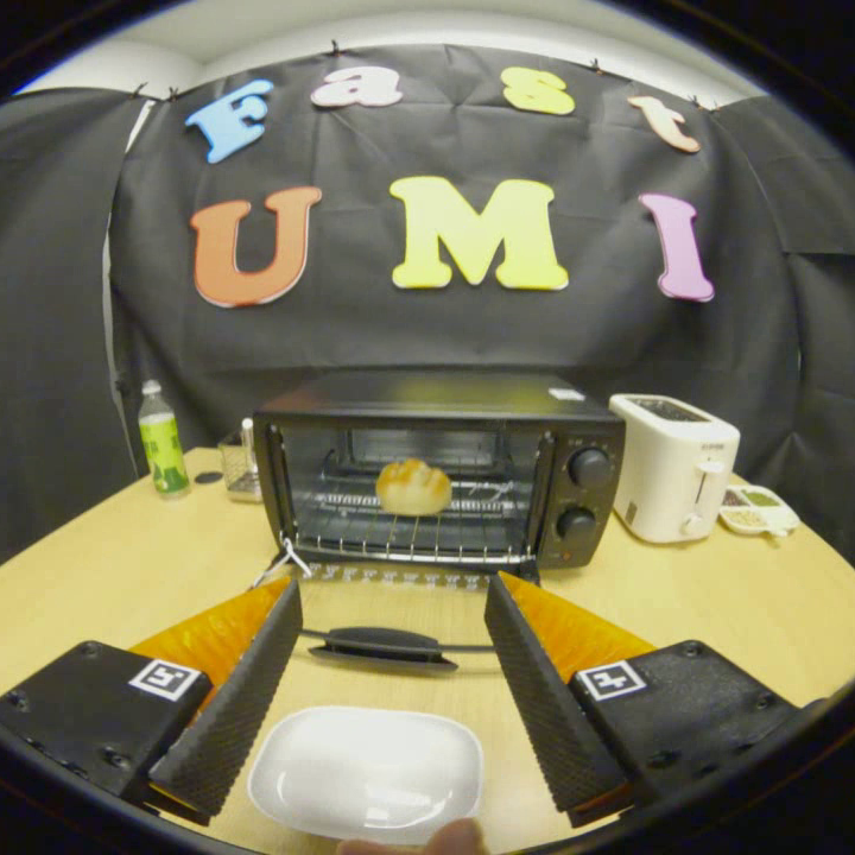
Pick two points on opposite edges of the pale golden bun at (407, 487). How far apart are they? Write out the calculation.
True span ≈ 6.8 cm
Opposite edges: (377, 487), (450, 487)
Apparent span = 450 - 377 = 73 px
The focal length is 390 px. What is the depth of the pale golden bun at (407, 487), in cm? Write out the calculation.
Distance = focal length · true span / apparent span = 390 · 6.8 / 73 = 36.3 cm
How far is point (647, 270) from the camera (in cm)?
60.5
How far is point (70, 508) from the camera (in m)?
0.660
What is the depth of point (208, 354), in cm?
73.6
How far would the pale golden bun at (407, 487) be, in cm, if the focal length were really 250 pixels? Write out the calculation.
Distance = focal length · true span / apparent span = 250 · 6.8 / 73 = 23.3 cm
